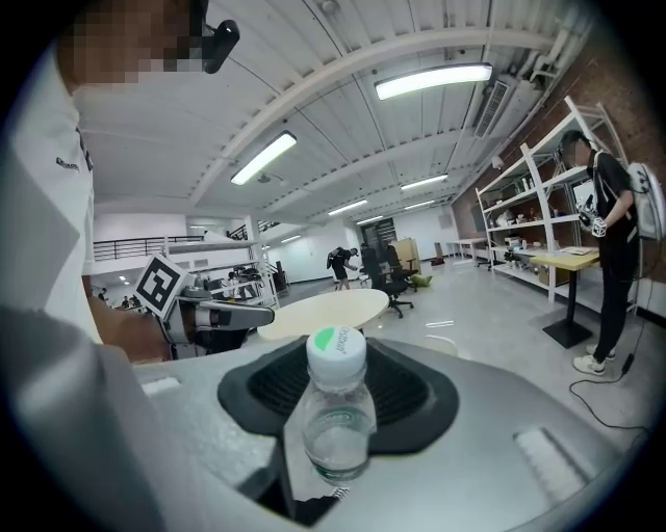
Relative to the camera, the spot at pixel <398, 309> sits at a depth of 228.1 cm.
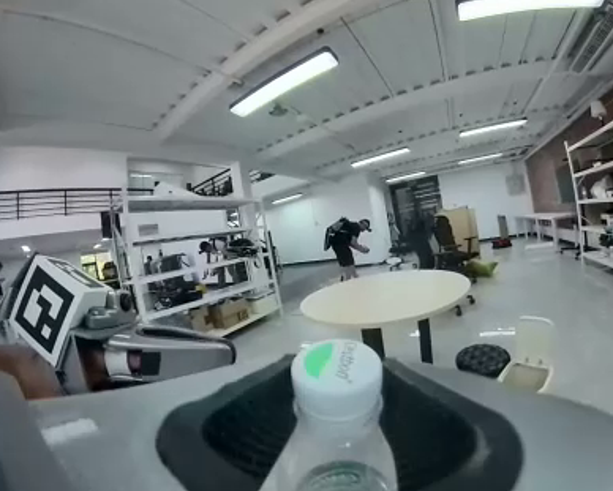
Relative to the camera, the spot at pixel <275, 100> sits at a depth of 264.9 cm.
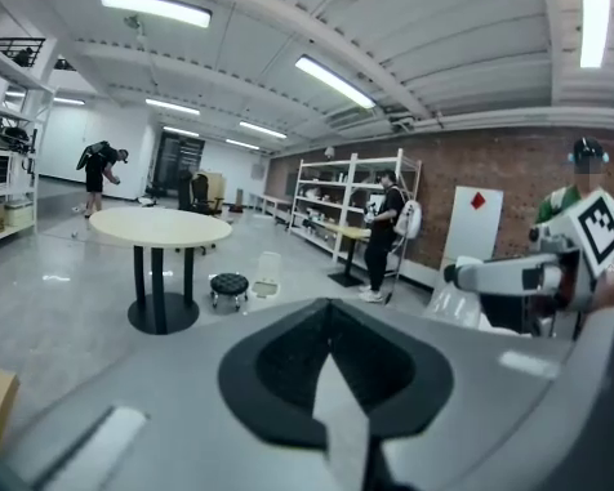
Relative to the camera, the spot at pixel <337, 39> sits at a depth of 122.8 cm.
